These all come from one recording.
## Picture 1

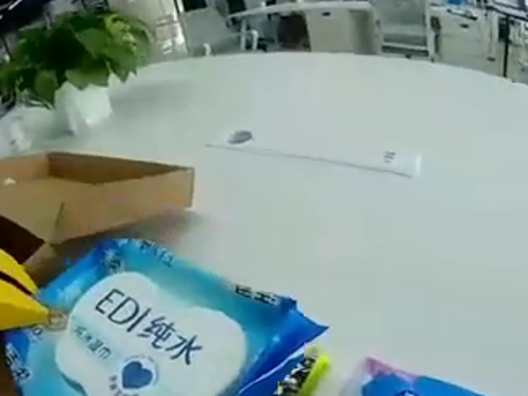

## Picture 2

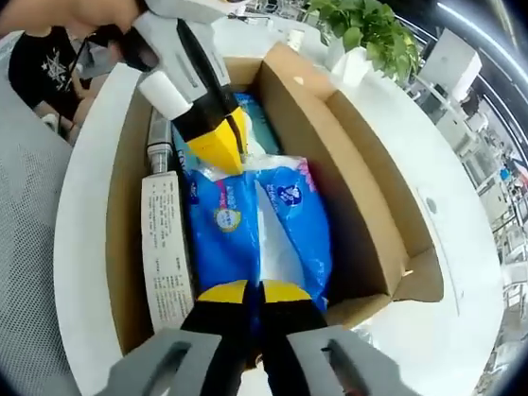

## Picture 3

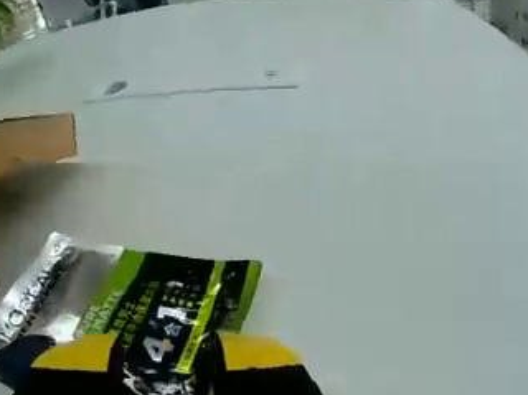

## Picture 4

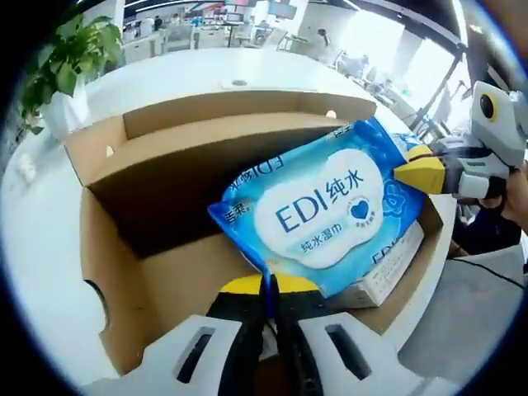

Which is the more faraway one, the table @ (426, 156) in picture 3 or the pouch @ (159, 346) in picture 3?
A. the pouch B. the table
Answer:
B
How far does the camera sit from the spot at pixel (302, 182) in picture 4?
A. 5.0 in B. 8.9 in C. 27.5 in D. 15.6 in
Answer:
A
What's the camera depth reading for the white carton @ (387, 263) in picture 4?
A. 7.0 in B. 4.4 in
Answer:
B
